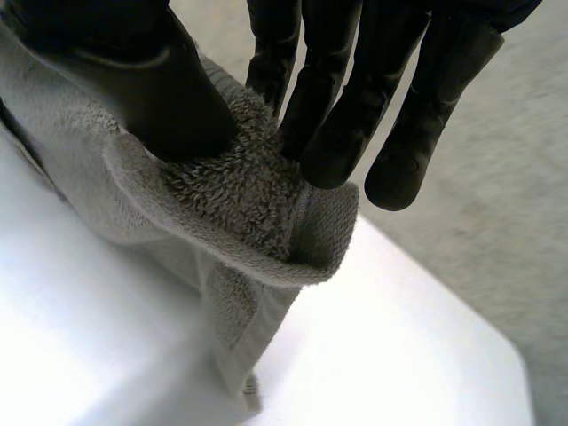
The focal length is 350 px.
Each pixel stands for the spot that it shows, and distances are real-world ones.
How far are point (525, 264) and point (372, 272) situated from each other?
0.976 feet

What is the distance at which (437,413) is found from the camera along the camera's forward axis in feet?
1.396

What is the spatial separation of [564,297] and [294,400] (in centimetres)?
57.8

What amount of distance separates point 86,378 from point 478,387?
1.714 feet

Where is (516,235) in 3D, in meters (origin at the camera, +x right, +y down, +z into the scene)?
(0.436, 0.047, 0.641)

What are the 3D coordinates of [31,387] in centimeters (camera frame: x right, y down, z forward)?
(-18.9, 13.4, 26.2)

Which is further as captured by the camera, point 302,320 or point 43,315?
point 302,320

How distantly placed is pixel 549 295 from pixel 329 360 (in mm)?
500

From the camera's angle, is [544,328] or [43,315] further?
[544,328]

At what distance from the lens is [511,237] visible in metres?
0.645

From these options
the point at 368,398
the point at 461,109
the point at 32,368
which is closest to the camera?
the point at 32,368

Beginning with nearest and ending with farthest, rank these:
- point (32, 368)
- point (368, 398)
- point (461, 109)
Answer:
1. point (32, 368)
2. point (368, 398)
3. point (461, 109)

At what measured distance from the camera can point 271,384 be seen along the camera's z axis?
34.7 cm

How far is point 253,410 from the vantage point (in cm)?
31.9

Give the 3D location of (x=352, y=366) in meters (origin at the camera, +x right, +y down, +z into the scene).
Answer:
(0.085, 0.186, 0.412)

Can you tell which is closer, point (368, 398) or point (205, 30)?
point (368, 398)

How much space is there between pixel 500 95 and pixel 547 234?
26.1 centimetres

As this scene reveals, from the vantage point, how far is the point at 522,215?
2.062 ft

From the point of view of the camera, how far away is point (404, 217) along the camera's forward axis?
2.410 ft

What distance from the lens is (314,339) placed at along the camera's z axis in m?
0.418

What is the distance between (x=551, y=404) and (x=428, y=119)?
85.3cm

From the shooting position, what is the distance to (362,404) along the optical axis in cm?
37.8

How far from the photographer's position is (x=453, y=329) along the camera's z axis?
1.976 ft
